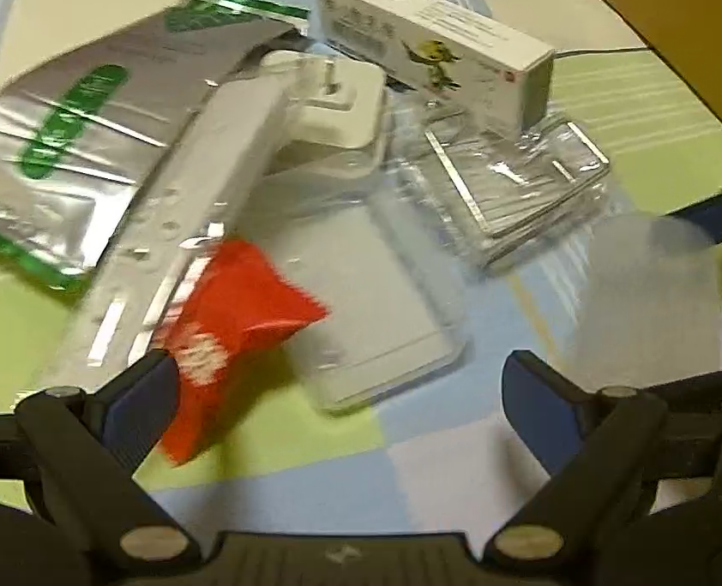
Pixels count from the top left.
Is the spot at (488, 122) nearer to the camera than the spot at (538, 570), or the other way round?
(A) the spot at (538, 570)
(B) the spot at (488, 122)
A
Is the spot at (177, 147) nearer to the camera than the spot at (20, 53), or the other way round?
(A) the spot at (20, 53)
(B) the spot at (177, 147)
B
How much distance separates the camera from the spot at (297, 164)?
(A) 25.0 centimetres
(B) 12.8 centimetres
A
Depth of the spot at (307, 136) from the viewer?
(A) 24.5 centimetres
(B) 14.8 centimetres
A
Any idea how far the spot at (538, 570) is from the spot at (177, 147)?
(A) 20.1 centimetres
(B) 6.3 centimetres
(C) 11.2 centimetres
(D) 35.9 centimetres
A
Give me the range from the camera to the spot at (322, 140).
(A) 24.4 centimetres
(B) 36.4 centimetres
A
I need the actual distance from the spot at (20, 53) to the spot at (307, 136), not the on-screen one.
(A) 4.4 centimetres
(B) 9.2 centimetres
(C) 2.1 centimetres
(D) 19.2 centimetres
D
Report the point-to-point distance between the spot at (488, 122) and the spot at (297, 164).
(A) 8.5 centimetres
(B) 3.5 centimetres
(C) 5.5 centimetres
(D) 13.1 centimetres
A
